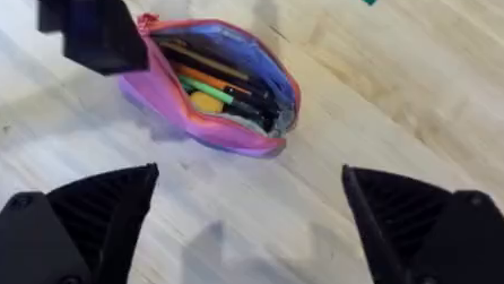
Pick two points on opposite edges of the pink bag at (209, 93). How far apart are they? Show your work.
Physical span ≈ 12.5 cm
Edges: (195, 137), (232, 25)
Apparent span = √((232 − 195)² + (137 − 25)²) = 118 px
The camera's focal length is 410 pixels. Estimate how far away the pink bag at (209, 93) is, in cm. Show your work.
Distance from the camera = focal length × physical span ÷ apparent span = 410 × 12.5 ÷ 118 = 43.4 cm
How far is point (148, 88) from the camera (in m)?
0.463
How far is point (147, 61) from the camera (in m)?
0.310
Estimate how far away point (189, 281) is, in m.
0.471
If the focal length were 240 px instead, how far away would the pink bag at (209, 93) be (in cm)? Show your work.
Distance from the camera = focal length × physical span ÷ apparent span = 240 × 12.5 ÷ 118 = 25.4 cm
